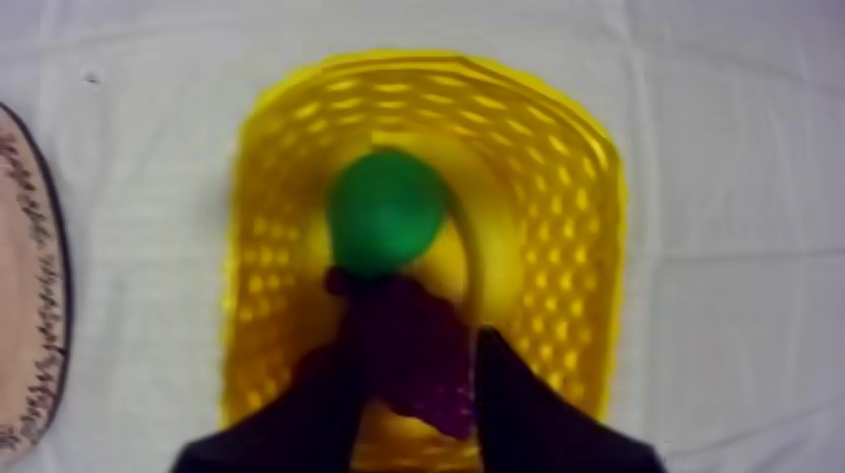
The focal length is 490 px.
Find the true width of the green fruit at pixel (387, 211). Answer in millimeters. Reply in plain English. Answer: In reality, the green fruit at pixel (387, 211) is 60mm wide.
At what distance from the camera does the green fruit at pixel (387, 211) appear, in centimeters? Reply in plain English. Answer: The green fruit at pixel (387, 211) has a depth from the camera of 24cm.
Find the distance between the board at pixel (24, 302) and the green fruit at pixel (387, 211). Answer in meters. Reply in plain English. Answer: The real-world distance between the board at pixel (24, 302) and the green fruit at pixel (387, 211) is approximately 0.27m.
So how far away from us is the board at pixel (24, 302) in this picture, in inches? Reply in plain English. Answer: In this image, the depth of the board at pixel (24, 302) is roughly 10in.
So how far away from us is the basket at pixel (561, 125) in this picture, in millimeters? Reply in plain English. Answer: The distance from the camera to the basket at pixel (561, 125) is 228mm.
